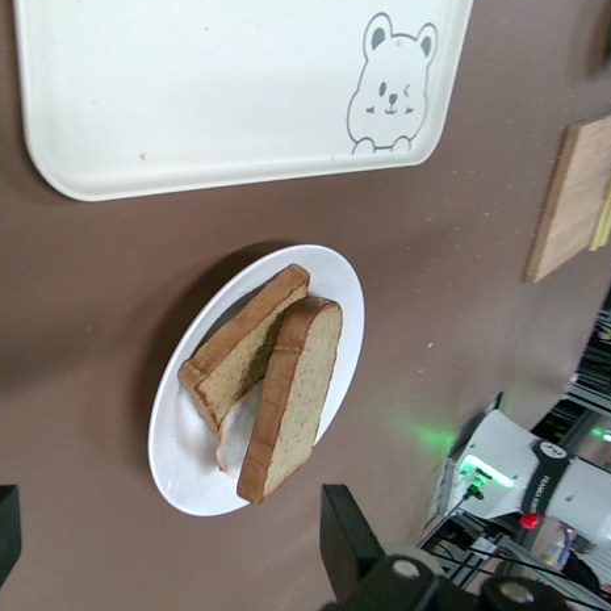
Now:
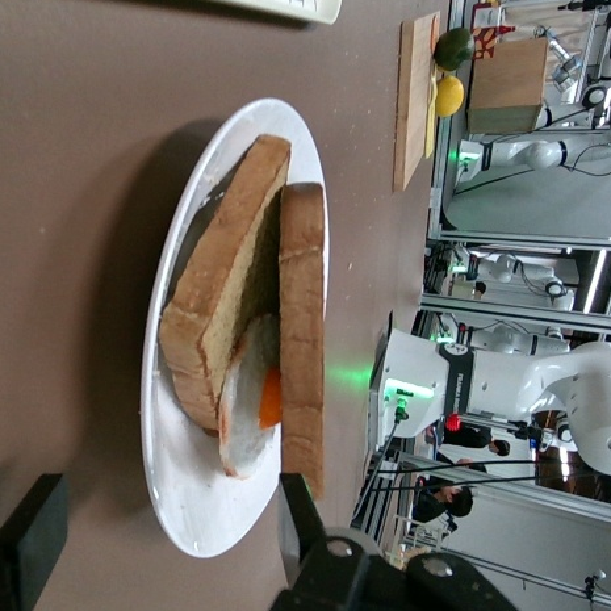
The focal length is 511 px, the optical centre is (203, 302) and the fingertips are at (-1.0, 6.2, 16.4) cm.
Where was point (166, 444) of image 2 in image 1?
[177, 436]
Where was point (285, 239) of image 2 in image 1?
[279, 338]
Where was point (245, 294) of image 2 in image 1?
[255, 362]
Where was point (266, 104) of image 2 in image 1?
[297, 248]
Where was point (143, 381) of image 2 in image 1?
[157, 396]
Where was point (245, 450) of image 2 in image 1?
[235, 458]
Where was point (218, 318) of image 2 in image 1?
[219, 375]
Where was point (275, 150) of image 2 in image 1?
[295, 277]
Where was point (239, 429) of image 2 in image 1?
[233, 443]
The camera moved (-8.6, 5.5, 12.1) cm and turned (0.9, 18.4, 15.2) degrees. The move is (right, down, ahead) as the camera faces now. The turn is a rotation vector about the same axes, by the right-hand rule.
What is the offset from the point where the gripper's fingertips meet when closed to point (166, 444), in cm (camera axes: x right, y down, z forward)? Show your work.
Match in image 1: (177, 436)
Lens distortion: small
With the camera's turn undone = (177, 436) rotated by (-0.9, -18.4, -15.2) degrees = (46, 478)
Shift in x = 46 - 166 = -120 px
Pixels from centre = 46 - 203 = -157 px
Depth = (focal length * move right - pixels from centre * move ahead) / shift = (511 * (-8.6) - (-157) * 12.1) / (-120) = (-4394.6 - (-1899.7)) / (-120) = -2494.9 / (-120) = 20.8 cm
Right of the camera = (x - centre x) * depth / focal length = (166 - 203) * 20.8 / 511 = -1.5 cm
Down from the camera = (y - centre y) * depth / focal length = (444 - 302) * 20.8 / 511 = 5.8 cm
Offset = (right, down, depth) - fingertips = (-1.5, 5.8, 20.8) - (-1.0, 6.2, 16.4) = (-0.5, -0.4, 4.4) cm
Between the fingers? no
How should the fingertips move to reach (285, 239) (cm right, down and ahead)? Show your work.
Match in image 1: (279, 338)
Lens distortion: small
With the camera's turn undone = (279, 338) rotated by (-0.9, -18.4, -15.2) degrees = (123, 347)
Shift in x = 123 - 285 = -162 px
Pixels from centre = 123 - 203 = -80 px
Depth = (focal length * move right - pixels from centre * move ahead) / shift = (511 * (-8.6) - (-80) * 12.1) / (-162) = (-4394.6 - (-968)) / (-162) = -3426.6 / (-162) = 21.2 cm
Right of the camera = (x - centre x) * depth / focal length = (285 - 203) * 21.2 / 511 = 3.4 cm
Down from the camera = (y - centre y) * depth / focal length = (239 - 302) * 21.2 / 511 = -2.6 cm
Offset = (right, down, depth) - fingertips = (3.4, -2.6, 21.2) - (-1.0, 6.2, 16.4) = (4.4, -8.8, 4.8) cm
Between the fingers? no
